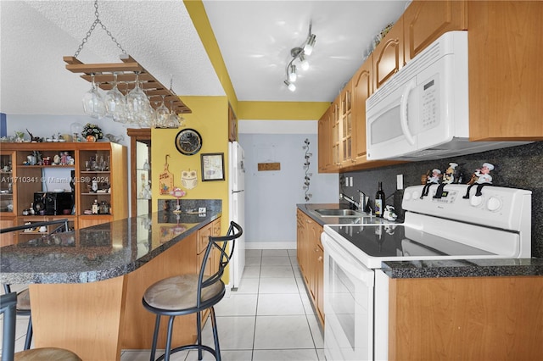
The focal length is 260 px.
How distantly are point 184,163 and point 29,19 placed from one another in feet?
5.31

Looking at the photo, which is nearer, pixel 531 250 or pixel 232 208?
pixel 531 250

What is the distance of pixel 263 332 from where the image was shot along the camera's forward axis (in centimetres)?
208

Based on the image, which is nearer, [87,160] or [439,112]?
[439,112]

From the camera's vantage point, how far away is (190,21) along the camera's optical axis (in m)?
1.60

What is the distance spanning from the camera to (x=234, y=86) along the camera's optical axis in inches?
135

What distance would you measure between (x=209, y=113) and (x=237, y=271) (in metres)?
1.80

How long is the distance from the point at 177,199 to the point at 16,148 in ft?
9.41

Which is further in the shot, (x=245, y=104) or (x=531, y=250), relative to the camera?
(x=245, y=104)

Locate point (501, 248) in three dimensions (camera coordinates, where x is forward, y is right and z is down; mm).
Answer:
(1026, 911, 270)

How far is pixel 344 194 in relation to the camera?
376 cm

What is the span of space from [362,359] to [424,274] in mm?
459

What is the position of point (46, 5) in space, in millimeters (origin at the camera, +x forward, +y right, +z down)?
(1434, -1244, -968)

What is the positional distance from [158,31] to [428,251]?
2000 millimetres

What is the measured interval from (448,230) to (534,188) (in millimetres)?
392

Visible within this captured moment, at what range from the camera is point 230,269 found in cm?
291

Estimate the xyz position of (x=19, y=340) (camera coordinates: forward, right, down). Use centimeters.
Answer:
(198, -192, 122)

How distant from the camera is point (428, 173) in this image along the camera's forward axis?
167cm

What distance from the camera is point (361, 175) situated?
3.09 meters

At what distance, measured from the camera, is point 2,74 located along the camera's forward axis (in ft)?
8.78

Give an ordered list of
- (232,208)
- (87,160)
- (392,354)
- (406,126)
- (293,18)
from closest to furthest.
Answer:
(392,354), (406,126), (293,18), (232,208), (87,160)

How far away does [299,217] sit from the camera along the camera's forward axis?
3.42 metres

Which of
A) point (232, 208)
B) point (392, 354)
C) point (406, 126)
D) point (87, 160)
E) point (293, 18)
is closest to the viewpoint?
point (392, 354)
